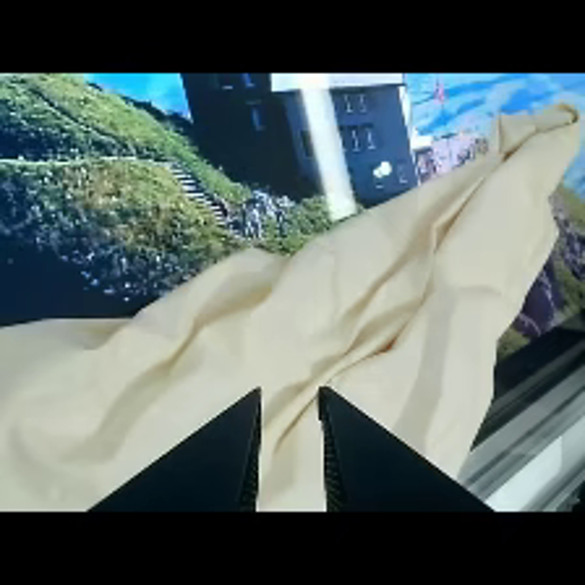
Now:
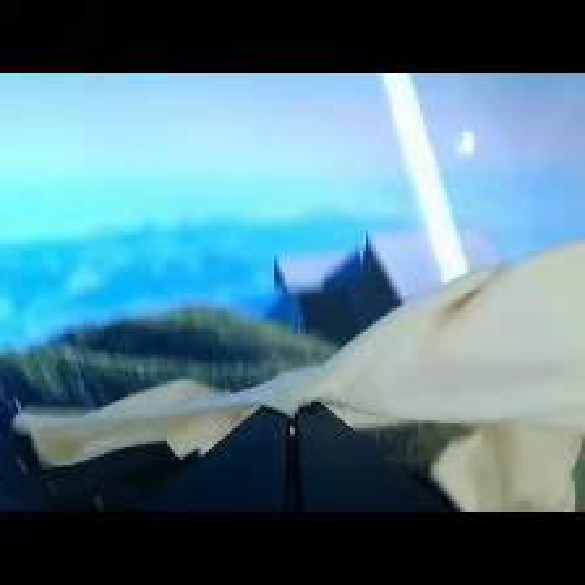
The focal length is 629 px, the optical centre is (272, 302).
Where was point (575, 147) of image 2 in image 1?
out of view
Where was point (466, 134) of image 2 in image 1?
out of view
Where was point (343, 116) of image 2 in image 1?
out of view
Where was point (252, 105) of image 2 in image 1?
out of view
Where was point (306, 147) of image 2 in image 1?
out of view
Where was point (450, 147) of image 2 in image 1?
out of view
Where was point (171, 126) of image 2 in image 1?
out of view
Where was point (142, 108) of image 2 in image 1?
out of view
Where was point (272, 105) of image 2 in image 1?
out of view
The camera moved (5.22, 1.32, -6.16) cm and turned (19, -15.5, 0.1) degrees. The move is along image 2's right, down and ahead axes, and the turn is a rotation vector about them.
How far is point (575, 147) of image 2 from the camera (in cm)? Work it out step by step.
In image 1: out of view, so can't triangulate
Estimated depth ≈ 68.5 cm
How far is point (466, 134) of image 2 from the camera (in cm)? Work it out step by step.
In image 1: out of view, so can't triangulate
Estimated depth ≈ 63.2 cm
